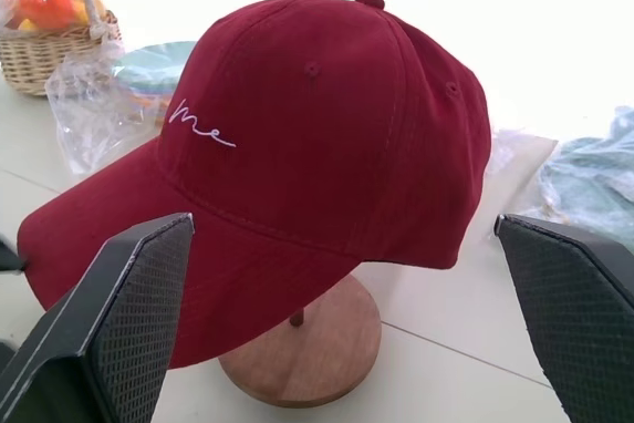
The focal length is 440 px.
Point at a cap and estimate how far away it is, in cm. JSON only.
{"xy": [322, 148], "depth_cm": 17.6}
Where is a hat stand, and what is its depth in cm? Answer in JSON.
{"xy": [314, 357], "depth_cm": 32.9}
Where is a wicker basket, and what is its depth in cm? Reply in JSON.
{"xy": [29, 54], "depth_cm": 66.7}
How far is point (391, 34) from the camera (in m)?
0.185
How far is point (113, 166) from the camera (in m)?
0.233
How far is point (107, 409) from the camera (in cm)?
6.2
